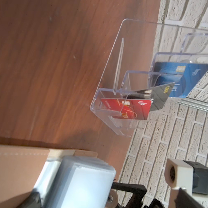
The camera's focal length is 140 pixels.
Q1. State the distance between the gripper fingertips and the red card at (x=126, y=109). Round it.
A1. roughly 9 cm

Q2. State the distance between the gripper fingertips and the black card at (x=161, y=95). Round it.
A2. roughly 11 cm

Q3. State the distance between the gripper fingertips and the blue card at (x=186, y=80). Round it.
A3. roughly 14 cm

